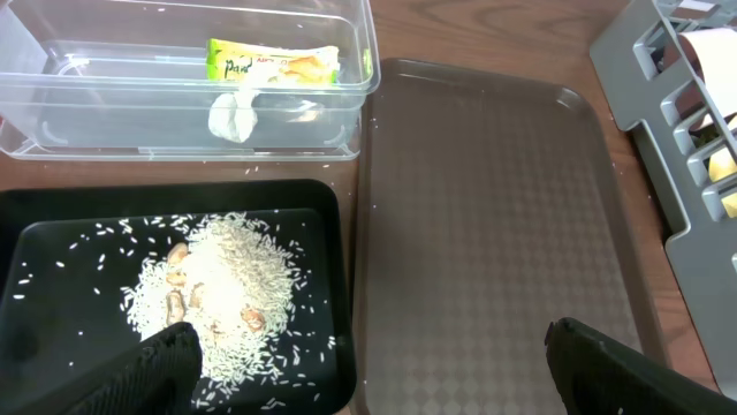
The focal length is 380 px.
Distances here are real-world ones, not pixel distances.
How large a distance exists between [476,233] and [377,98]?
189mm

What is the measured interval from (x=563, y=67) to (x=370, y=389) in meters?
0.491

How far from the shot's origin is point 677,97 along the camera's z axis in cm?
42.2

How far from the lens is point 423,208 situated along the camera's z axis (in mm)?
382

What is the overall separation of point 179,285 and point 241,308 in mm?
54

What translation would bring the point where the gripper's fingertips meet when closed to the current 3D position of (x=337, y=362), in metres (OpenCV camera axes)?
(-0.026, 0.093, 0.210)

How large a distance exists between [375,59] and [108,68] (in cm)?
28.9

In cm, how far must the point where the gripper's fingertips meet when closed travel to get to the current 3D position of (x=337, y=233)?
22.5

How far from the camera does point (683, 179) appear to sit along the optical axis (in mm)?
405

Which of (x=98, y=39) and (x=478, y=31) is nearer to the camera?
(x=98, y=39)

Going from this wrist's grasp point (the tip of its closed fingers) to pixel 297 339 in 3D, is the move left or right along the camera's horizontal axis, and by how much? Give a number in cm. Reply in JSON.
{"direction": "left", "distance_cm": 6.0}

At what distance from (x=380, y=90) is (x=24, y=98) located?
1.052ft

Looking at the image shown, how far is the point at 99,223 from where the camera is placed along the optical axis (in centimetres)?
31.7

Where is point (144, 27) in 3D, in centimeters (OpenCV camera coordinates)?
(-23.1, -18.4, 37.6)

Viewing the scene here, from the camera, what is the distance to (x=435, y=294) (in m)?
0.346

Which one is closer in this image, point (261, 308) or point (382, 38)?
point (261, 308)

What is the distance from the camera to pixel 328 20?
378mm

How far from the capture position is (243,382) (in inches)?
11.29

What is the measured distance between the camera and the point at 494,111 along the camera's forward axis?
1.507ft

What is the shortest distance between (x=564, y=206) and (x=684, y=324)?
166 mm

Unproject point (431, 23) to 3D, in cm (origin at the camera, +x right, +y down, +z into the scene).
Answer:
(8.2, -25.2, 50.9)

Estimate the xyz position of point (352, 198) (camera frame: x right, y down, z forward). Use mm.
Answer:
(-18, -9, 373)

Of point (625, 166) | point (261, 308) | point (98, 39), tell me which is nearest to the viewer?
point (261, 308)

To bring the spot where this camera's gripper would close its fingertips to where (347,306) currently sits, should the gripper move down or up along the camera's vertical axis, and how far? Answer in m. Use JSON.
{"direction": "down", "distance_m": 0.046}

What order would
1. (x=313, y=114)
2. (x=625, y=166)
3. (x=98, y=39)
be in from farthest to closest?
(x=625, y=166)
(x=98, y=39)
(x=313, y=114)

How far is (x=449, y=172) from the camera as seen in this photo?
40.7 cm

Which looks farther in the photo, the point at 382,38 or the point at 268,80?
the point at 382,38
